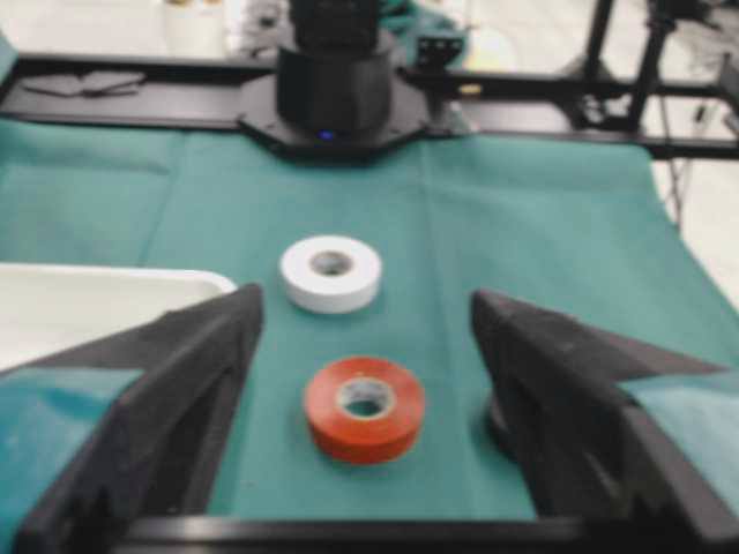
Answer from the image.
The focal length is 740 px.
Prompt: Depth estimate for the point at 487,417, please. No need to be exact.
Response: 0.47 m

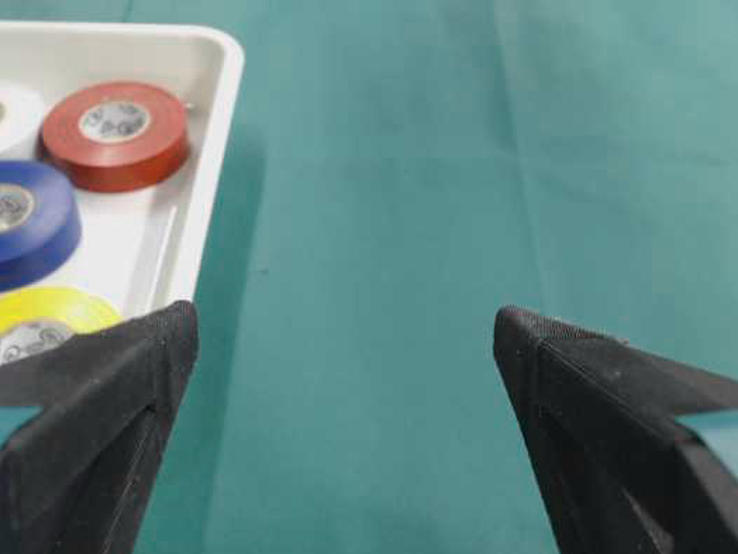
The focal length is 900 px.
Prompt: Depth estimate for the point at 600,65, please. No need to be exact.
Response: 0.56 m

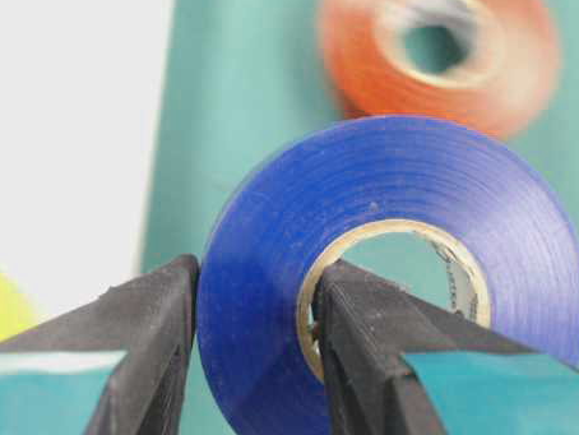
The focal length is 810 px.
Prompt: Depth estimate for the point at 160,135, please. No need to be exact.
Response: 0.27 m

